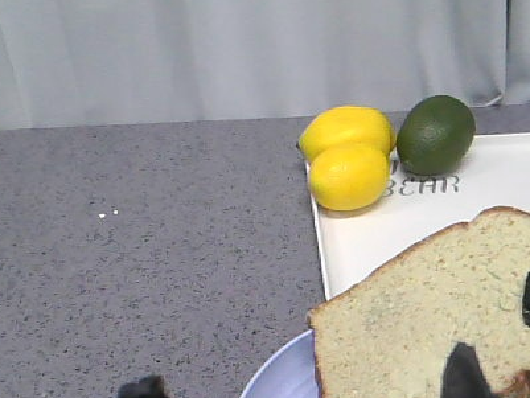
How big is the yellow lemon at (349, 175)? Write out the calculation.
Real size ~ 6.7 cm
Endpoints: (309, 175), (387, 175)
Size in pixels = 387 - 309 = 78 px
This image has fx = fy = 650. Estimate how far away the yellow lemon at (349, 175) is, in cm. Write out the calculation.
Distance = focal length * real size / size in pixels = 650 * 6.7 / 78 = 55.8 cm
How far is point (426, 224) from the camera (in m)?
0.556
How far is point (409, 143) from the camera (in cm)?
58.8
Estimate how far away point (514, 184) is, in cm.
60.4
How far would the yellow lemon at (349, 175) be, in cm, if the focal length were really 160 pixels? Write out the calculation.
Distance = focal length * real size / size in pixels = 160 * 6.7 / 78 = 13.7 cm
